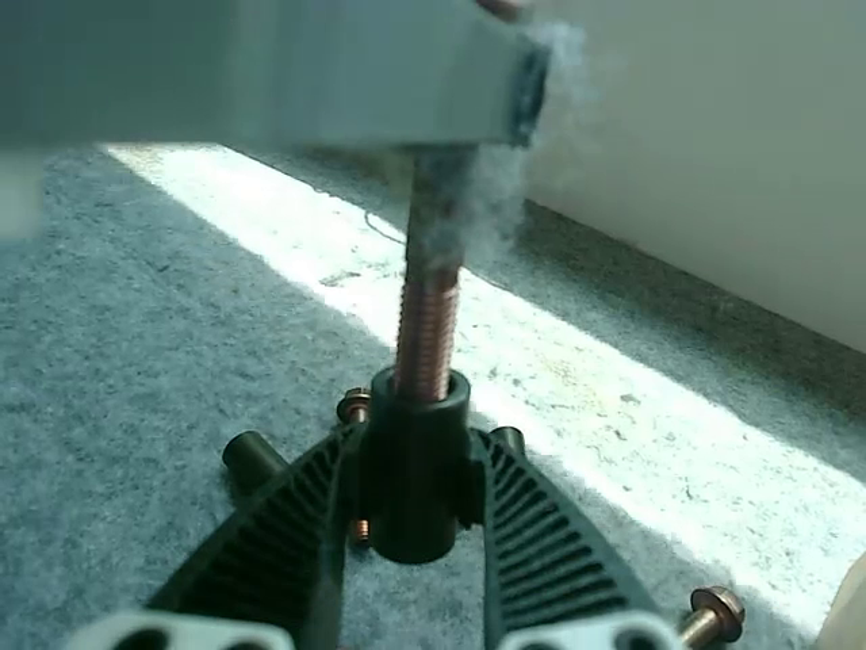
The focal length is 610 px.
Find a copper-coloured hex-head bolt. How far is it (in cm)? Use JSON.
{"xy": [717, 619], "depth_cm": 22.5}
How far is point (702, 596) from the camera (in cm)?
23.1
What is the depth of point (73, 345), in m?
0.295
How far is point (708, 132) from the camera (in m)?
0.424
